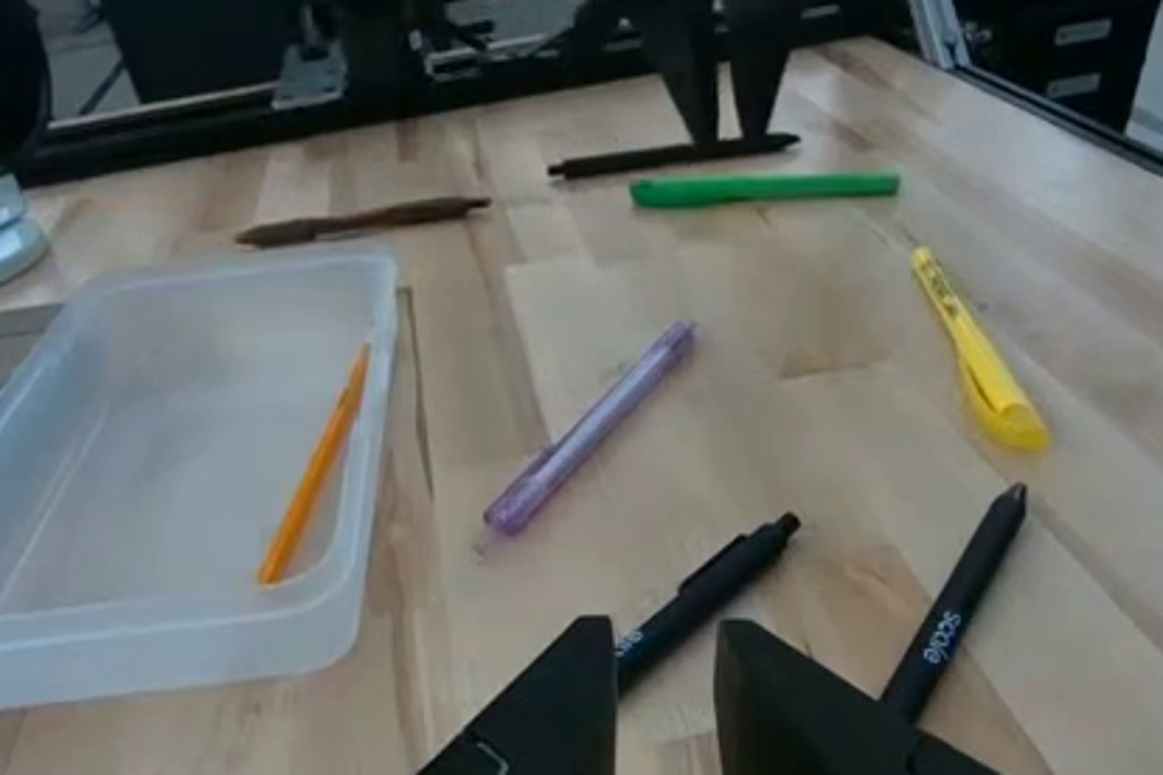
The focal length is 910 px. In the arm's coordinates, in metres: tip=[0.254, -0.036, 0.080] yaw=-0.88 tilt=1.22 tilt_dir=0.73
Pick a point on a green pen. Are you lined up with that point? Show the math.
Green pen: pixel (765, 186)
Spot straight below the gripper: below the picture
Gap right in the picture ≈ 0.078 m
Gap up in the picture ≈ 0.411 m
Picture right, in the arm's axes = (cos(yaw), sin(yaw)) = (cos(-0.88), sin(-0.88)) = (0.637, -0.771)
Picture up, in the arm's axes = (-sin(yaw), cos(yaw)) = (0.771, 0.637)
Move = gap right × picture right + gap up × picture up = 0.078 × (0.637, -0.771) + 0.411 × (0.771, 0.637) = (0.367, 0.202) m
New position = tip + move = (0.254, -0.036) + (0.367, 0.202) = (0.621, 0.166) m
Distance to move = √(0.367² + 0.202²) = 0.419 m
Lined up (within 0.02 m)? 0.419 ≥ 0.02, so no
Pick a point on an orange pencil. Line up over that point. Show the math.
Orange pencil: pixel (316, 461)
Spot straight below the gripper: below the picture
Gap right in the picture ≈ -0.120 m
Gap up in the picture ≈ 0.191 m
Picture right, in the arm's axes = (cos(yaw), sin(yaw)) = (cos(-0.88), sin(-0.88)) = (0.637, -0.771)
Picture up, in the arm's axes = (-sin(yaw), cos(yaw)) = (0.771, 0.637)
Move = gap right × picture right + gap up × picture up = -0.120 × (0.637, -0.771) + 0.191 × (0.771, 0.637) = (0.071, 0.214) m
New position = tip + move = (0.254, -0.036) + (0.071, 0.214) = (0.325, 0.178) m
Distance to move = √(0.071² + 0.214²) = 0.225 m
Lined up already (within 0.02 m)? 0.225 ≥ 0.02, so no
